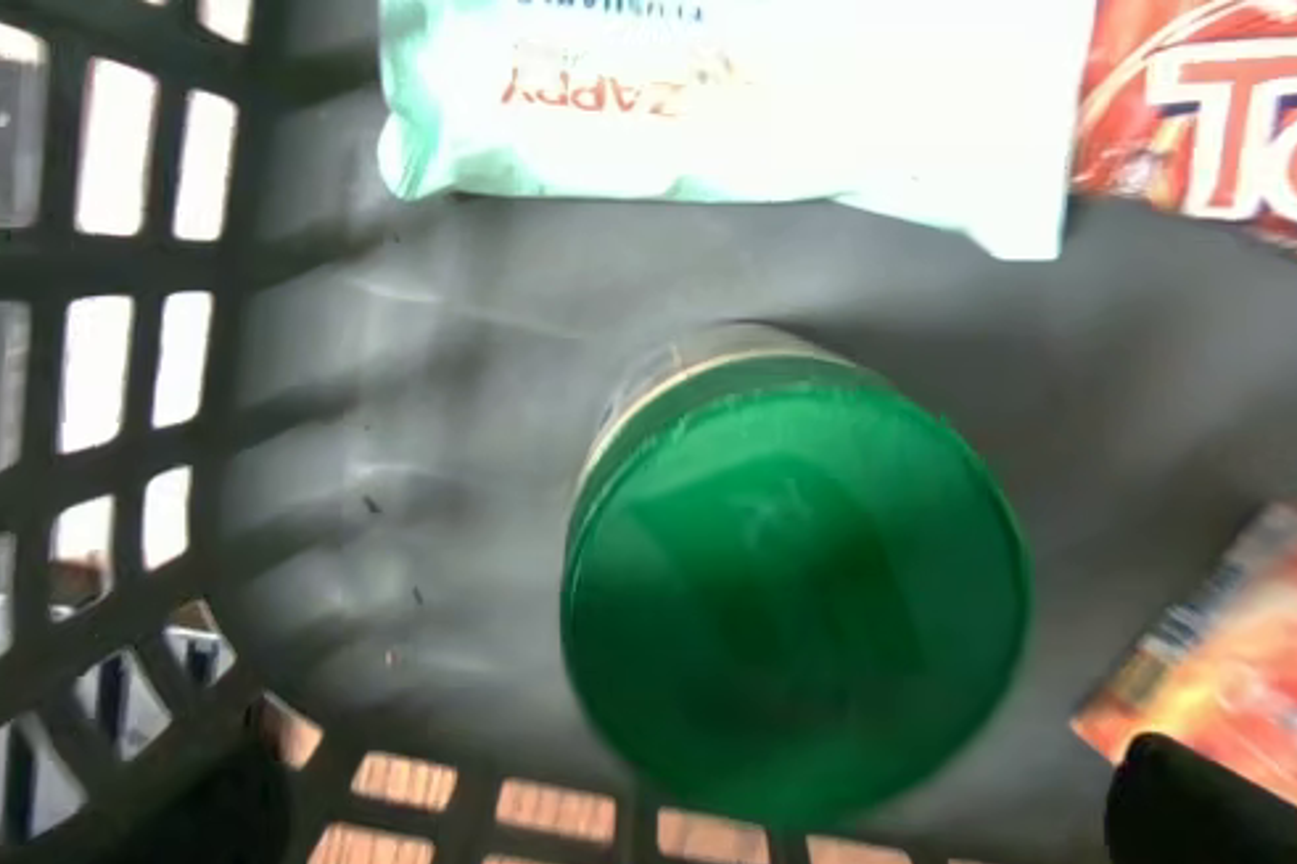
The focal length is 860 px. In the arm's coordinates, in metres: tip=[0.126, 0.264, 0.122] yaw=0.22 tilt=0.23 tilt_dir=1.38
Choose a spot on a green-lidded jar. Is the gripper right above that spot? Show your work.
Green-lidded jar: pixel (793, 598)
Spot straight below the gripper: (673, 692)
Gap right in the picture ≈ 0.016 m
Gap up in the picture ≈ 0.014 m
Picture right, in the arm's axes = (cos(yaw), sin(yaw)) = (cos(0.22), sin(0.22)) = (0.976, 0.218)
Picture up, in the arm's axes = (-sin(yaw), cos(yaw)) = (-0.218, 0.976)
Move = gap right * picture right + gap up * picture up = 0.016 * (0.976, 0.218) + 0.014 * (-0.218, 0.976) = (0.013, 0.017) m
Goal = tip + move = (0.126, 0.264) + (0.013, 0.017) = (0.139, 0.281) m
Distance to move = sqrt(0.013^2 + 0.017^2) = 0.021 m
Lined up (within 0.02 m)? 0.021 >= 0.02, so no
